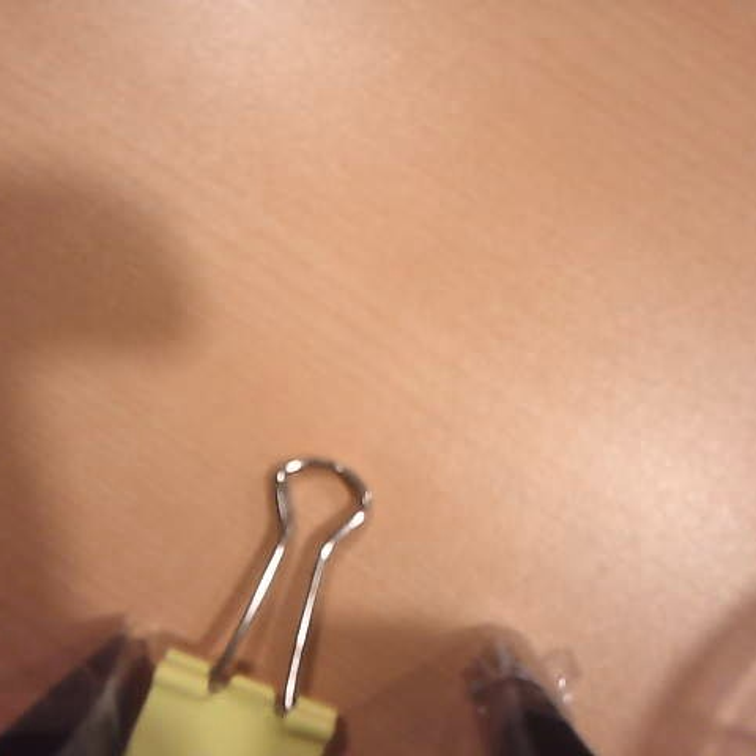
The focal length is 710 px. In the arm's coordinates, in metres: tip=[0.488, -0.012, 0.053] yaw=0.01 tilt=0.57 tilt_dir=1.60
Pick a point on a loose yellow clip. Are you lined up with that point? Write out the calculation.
Loose yellow clip: at (246, 717)
Where the gripper would land: (308, 660)
Error right in the image ≈ -0.008 m
Error up in the image ≈ -0.006 m
Image right, in the arm's axes = (cos(yaw), sin(yaw)) = (cos(0.01), sin(0.01)) = (1.000, 0.010)
Image up, in the arm's axes = (-sin(yaw), cos(yaw)) = (-0.010, 1.000)
Move = error right · image right + error up · image up = -0.008 · (1.000, 0.010) + (-0.006) · (-0.010, 1.000) = (-0.008, -0.006) m
Goal = tip + move = (0.488, -0.012) + (-0.008, -0.006) = (0.480, -0.018) m
Length of the move = √((-0.008)² + (-0.006)²) = 0.010 m
Lined up (within 0.02 m)? 0.010 < 0.02, so yes
